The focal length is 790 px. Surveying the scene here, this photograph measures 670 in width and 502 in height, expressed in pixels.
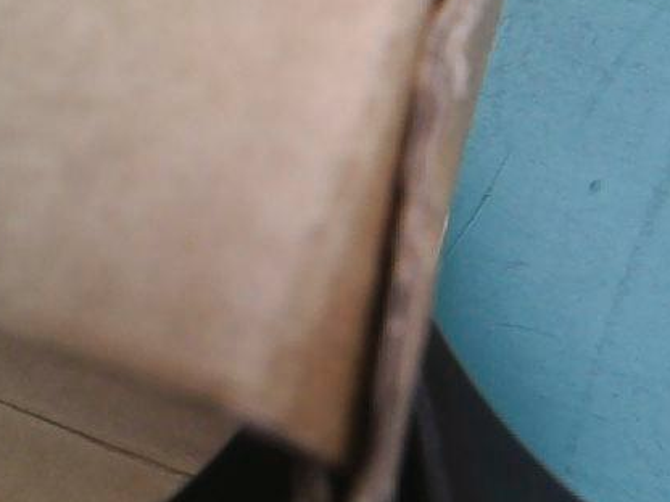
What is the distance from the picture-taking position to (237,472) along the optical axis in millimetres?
82

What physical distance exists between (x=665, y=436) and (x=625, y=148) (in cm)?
9.5

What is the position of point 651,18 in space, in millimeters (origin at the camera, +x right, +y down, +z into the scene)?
(112, -82, 273)

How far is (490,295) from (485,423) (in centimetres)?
18.6

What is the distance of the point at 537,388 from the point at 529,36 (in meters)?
0.123

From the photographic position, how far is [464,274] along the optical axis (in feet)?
0.899

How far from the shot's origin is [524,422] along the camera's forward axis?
0.267 meters

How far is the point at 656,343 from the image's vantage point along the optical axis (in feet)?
0.863

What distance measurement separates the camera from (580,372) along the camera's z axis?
266 millimetres

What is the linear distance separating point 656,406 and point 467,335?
6.3 cm

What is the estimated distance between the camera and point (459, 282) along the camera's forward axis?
274 mm

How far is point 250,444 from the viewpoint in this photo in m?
0.086

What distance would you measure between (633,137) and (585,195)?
26 millimetres

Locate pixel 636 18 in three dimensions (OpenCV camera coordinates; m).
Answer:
(0.107, -0.083, 0.274)

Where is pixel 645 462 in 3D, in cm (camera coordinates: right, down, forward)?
(9.9, 6.7, 26.1)

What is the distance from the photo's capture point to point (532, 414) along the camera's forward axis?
26.7 cm

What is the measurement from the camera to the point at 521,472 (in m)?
0.082

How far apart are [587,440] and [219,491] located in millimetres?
211
